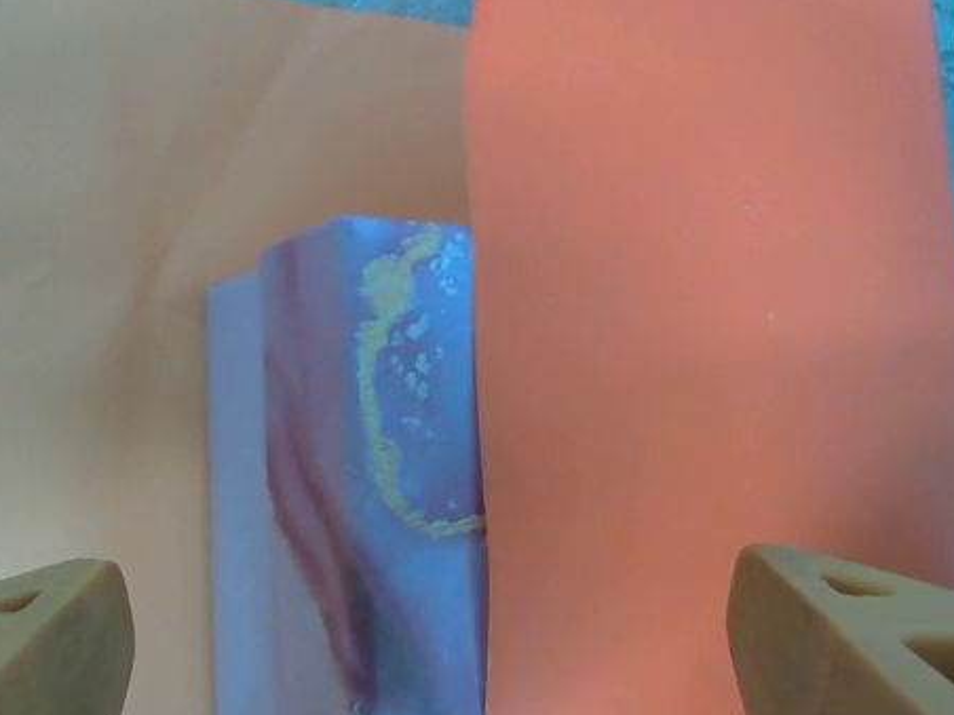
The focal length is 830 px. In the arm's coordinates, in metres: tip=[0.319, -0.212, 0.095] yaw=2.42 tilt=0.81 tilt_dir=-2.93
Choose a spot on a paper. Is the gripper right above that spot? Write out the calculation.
Paper: pixel (13, 157)
Spot straight below the gripper: (229, 525)
Gap right in the image ≈ -0.040 m
Gap up in the image ≈ 0.066 m
Image right, in the arm's axes = (cos(yaw), sin(yaw)) = (cos(2.42), sin(2.42)) = (-0.751, 0.661)
Image up, in the arm's axes = (-sin(yaw), cos(yaw)) = (-0.661, -0.751)
Move = gap right × image right + gap up × image up = -0.040 × (-0.751, 0.661) + 0.066 × (-0.661, -0.751) = (-0.014, -0.076) m
New position = tip + move = (0.319, -0.212) + (-0.014, -0.076) = (0.305, -0.288) m
Length of the move = √((-0.014)² + (-0.076)²) = 0.077 m
Lined up (within 0.02 m)? 0.077 ≥ 0.02, so no
